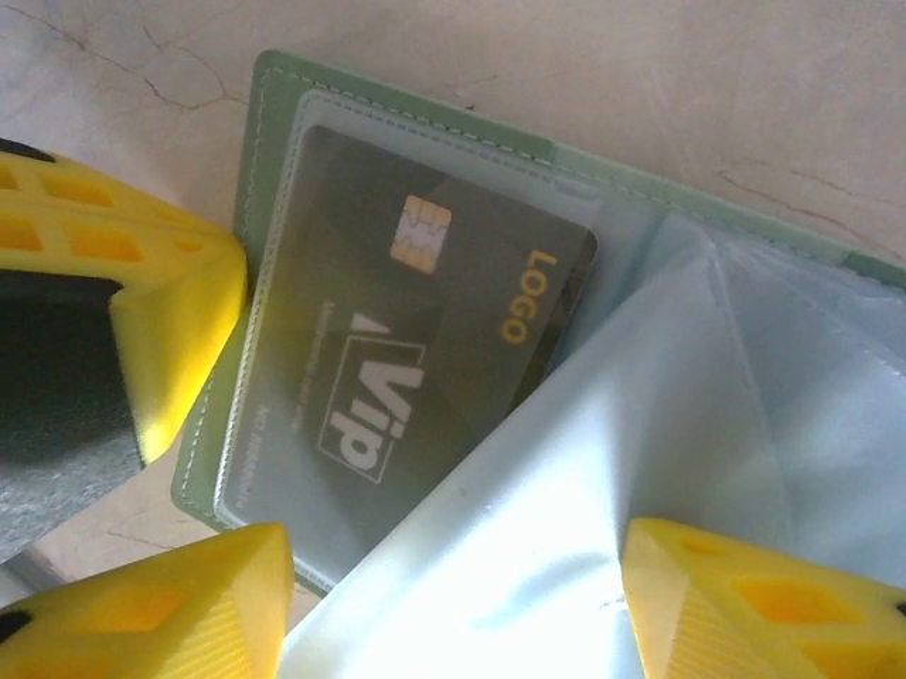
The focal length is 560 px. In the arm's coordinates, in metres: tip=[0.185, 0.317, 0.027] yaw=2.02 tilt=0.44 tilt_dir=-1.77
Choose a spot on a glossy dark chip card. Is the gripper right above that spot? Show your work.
Glossy dark chip card: pixel (411, 354)
Spot straight below the gripper: (455, 550)
Offset right in the image ≈ -0.011 m
Offset up in the image ≈ 0.031 m
Image right, in the arm's axes = (cos(yaw), sin(yaw)) = (cos(2.02), sin(2.02)) = (-0.434, 0.901)
Image up, in the arm's axes = (-sin(yaw), cos(yaw)) = (-0.901, -0.434)
Move = offset right · image right + offset up · image up = -0.011 · (-0.434, 0.901) + 0.031 · (-0.901, -0.434) = (-0.023, -0.023) m
Target = tip + move = (0.185, 0.317) + (-0.023, -0.023) = (0.162, 0.294) m
Distance to move = √((-0.023)² + (-0.023)²) = 0.033 m
Lined up (within 0.02 m)? 0.033 ≥ 0.02, so no
